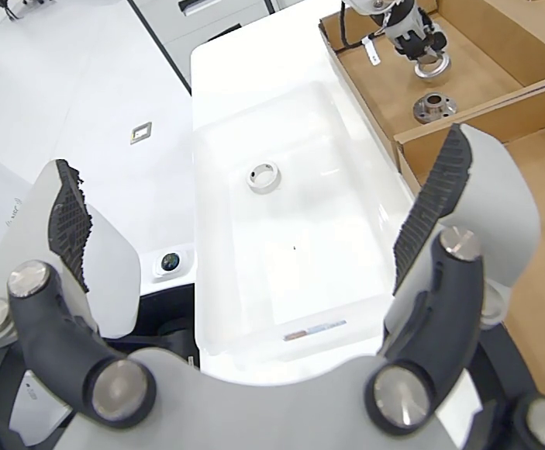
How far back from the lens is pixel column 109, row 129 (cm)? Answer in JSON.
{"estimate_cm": 213.1}
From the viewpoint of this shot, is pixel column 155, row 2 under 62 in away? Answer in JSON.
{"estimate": true}
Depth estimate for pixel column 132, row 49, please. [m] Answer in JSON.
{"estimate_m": 2.583}
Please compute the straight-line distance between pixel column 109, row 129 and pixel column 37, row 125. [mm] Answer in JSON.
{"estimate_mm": 802}
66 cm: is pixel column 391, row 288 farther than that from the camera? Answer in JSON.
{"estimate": false}
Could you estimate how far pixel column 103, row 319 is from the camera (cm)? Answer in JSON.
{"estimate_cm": 49.6}
